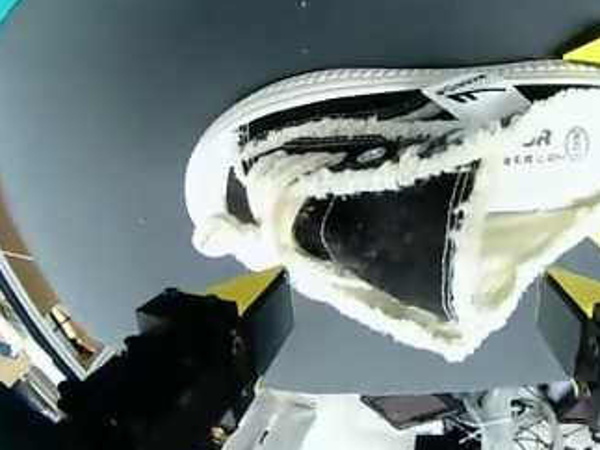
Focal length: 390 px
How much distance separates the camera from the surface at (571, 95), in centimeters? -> Around 12 centimeters.
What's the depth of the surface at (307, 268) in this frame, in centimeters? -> Around 17 centimeters.
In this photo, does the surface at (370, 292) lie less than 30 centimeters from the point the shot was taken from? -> Yes.
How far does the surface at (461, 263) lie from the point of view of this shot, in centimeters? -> Around 11 centimeters.
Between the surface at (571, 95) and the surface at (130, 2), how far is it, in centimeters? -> Around 28 centimeters.
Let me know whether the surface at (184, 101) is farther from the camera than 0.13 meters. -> Yes.
